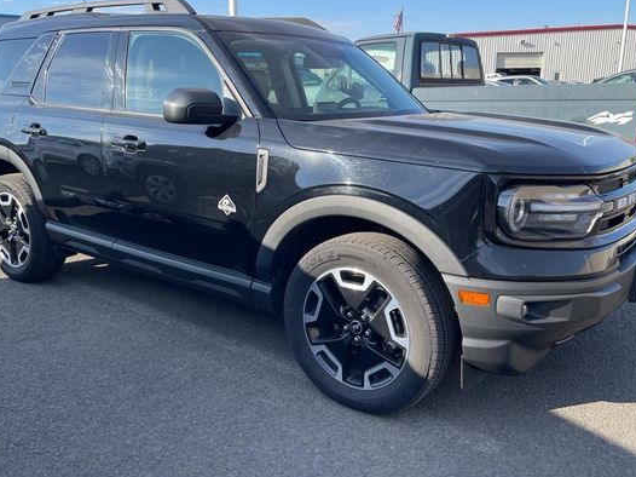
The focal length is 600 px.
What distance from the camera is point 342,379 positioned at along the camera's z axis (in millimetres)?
2972

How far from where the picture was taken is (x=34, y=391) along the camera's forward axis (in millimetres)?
3086

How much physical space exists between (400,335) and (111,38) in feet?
8.59

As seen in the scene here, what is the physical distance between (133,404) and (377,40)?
238 inches

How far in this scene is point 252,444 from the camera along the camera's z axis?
8.80ft

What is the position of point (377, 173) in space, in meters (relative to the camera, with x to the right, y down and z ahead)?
(0.26, -0.28, 2.65)

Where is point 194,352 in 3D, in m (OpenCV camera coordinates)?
(-0.72, 0.67, 3.54)

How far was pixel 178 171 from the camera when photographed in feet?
10.8

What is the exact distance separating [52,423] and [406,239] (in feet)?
6.04

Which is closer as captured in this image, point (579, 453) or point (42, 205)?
point (579, 453)

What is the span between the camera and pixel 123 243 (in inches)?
151

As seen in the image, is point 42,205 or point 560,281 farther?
point 42,205

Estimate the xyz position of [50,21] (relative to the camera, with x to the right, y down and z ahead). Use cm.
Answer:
(-195, -158, 435)

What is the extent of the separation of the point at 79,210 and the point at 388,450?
8.56 feet

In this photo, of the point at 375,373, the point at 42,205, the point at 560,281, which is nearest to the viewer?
the point at 560,281

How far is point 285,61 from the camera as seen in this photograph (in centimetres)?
350

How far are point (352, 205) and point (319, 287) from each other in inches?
18.7

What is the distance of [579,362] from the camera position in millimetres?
3436

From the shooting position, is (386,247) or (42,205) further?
(42,205)

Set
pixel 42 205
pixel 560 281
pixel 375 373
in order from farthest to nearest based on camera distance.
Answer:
1. pixel 42 205
2. pixel 375 373
3. pixel 560 281

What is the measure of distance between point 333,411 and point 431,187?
1.20 metres

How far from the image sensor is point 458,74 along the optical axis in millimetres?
8308

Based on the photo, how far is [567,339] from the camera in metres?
2.63
